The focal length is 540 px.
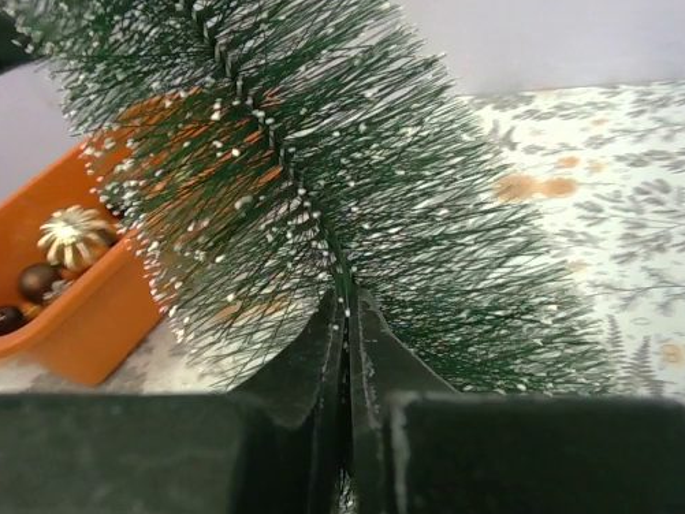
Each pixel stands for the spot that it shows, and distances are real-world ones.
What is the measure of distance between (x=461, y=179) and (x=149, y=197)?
8.4 centimetres

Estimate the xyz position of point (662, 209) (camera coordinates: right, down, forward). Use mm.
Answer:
(257, -38, 421)

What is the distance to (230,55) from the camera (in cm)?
13.5

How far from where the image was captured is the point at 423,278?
0.15m

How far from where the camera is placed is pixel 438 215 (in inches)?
5.73

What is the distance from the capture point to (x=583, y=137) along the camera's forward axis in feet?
1.71

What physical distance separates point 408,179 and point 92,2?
0.09 metres

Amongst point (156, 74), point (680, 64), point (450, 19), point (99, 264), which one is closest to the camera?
point (156, 74)

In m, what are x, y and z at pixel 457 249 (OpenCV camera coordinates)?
(0.032, -0.002, 0.147)

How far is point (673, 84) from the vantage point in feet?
1.75

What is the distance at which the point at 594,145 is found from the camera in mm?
506

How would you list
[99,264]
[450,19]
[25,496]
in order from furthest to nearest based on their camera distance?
1. [450,19]
2. [99,264]
3. [25,496]

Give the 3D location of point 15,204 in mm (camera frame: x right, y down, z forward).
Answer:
(-379, -61, 620)

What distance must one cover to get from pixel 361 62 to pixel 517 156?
433 millimetres

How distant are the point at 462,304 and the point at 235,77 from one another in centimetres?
8.5

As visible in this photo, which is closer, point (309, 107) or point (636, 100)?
point (309, 107)

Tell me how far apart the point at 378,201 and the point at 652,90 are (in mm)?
525

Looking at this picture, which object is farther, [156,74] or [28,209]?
[28,209]

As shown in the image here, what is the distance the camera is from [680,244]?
0.39m

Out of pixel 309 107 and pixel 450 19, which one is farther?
pixel 450 19

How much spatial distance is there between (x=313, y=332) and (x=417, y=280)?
0.05 m

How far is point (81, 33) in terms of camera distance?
127mm

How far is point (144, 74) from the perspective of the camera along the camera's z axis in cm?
13.4
